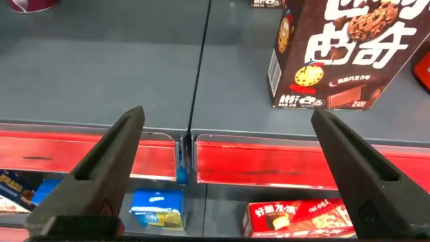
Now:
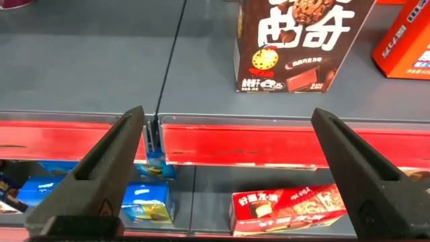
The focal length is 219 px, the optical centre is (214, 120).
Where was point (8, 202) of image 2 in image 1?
[22, 204]
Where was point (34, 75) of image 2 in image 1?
[59, 83]
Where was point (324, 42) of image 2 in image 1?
[376, 60]
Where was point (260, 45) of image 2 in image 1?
[306, 61]
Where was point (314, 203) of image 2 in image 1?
[333, 216]
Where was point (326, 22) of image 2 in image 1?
[383, 39]
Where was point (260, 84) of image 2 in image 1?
[299, 100]
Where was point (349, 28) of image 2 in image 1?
[406, 46]
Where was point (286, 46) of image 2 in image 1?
[334, 63]
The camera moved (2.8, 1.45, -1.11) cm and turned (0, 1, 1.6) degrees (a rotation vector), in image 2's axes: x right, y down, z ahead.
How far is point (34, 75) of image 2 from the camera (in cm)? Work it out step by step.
In image 1: (59, 83)
Lens distortion: small
Corrected for the turn = (59, 83) rotated by (0, -1, -1.6) degrees = (52, 87)
Disparity in x = 52 - 34 = 18 px
Pixels from centre = 52 - 214 = -162 px
Depth = (focal length * move right - pixels from centre * move ahead) / disparity = (219 * 2.8 - (-162) * (-1.11)) / 18 = (613.2 - 179.82) / 18 = 433.38 / 18 = 24.1 cm
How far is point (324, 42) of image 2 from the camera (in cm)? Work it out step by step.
In image 1: (376, 60)
Lens distortion: small
Corrected for the turn = (376, 60) rotated by (0, -1, -1.6) degrees = (368, 56)
Disparity in x = 368 - 324 = 44 px
Pixels from centre = 368 - 214 = 154 px
Depth = (focal length * move right - pixels from centre * move ahead) / disparity = (219 * 2.8 - 154 * (-1.11)) / 44 = (613.2 - (-170.94)) / 44 = 784.14 / 44 = 17.8 cm
